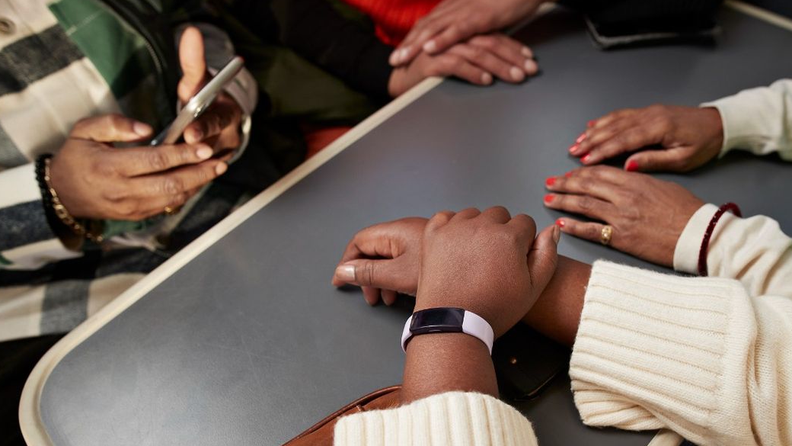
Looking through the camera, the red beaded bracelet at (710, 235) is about 54 cm away.
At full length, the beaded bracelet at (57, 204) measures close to 9 cm.
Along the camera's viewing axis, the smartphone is 57 cm out.
